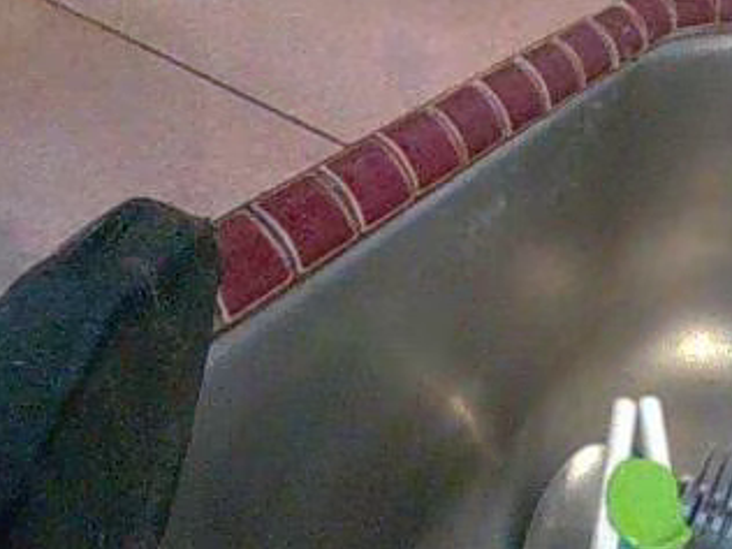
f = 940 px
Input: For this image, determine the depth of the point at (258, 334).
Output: Around 18.7 cm
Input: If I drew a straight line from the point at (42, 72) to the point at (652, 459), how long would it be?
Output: Around 20.4 cm
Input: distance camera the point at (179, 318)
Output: Around 8.7 cm
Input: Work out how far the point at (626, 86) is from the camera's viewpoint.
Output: Around 27.3 cm
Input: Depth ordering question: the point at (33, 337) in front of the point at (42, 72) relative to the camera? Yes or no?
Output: Yes
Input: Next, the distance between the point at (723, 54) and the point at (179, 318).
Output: Around 24.9 cm
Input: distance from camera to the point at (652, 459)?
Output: Around 28.2 cm
